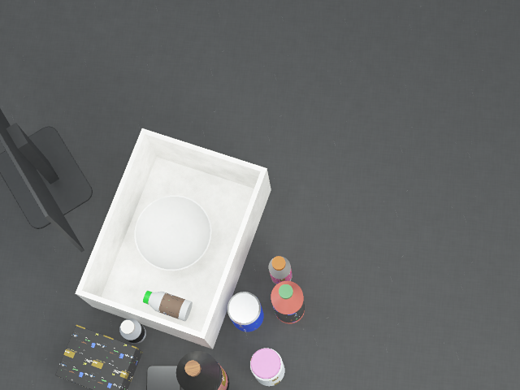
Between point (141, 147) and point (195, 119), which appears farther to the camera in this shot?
point (195, 119)

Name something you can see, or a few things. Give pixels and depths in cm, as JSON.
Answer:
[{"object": "jar", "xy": [267, 366], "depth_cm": 219.1}]

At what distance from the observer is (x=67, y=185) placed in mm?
2475

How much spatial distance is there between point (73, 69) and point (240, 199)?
54.4cm

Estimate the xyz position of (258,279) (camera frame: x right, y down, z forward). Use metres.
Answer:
(-0.003, 0.195, 2.392)

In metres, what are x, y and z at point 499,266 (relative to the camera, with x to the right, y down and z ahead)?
(0.549, 0.163, 2.364)

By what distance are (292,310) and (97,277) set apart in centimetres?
45.3

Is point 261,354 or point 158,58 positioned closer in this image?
point 261,354

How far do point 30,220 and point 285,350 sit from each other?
68.2 cm

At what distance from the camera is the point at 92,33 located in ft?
8.506

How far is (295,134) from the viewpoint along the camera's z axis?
248.4 centimetres

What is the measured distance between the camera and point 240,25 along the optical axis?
257.2cm

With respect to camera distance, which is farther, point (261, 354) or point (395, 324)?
point (395, 324)

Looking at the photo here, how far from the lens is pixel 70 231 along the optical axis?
224.9 centimetres

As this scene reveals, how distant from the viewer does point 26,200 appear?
97.32 inches

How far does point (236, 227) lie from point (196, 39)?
49.6 cm

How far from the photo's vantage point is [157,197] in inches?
96.83

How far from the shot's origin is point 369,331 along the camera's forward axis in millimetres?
2342
